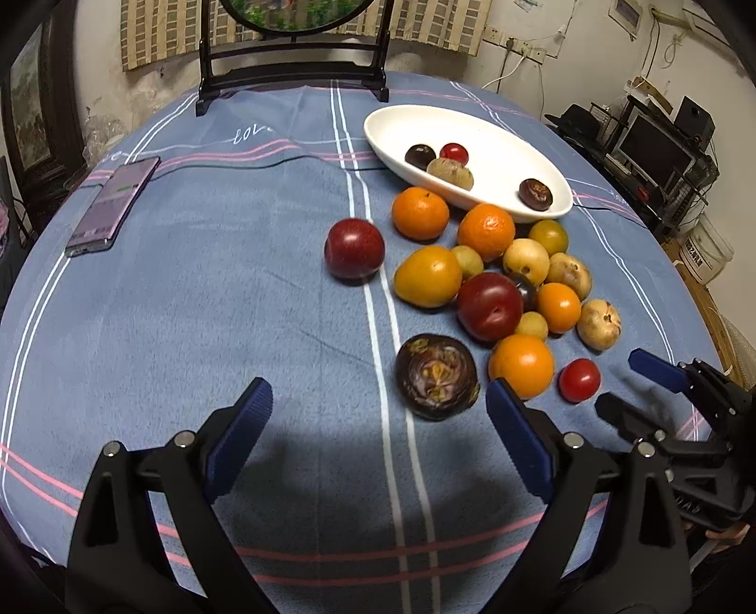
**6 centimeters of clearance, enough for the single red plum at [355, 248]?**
Yes

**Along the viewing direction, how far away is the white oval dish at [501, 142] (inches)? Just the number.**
13.8

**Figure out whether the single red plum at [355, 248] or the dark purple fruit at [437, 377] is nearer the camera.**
dark purple fruit

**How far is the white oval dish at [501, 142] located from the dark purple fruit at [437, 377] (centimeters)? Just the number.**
37.5

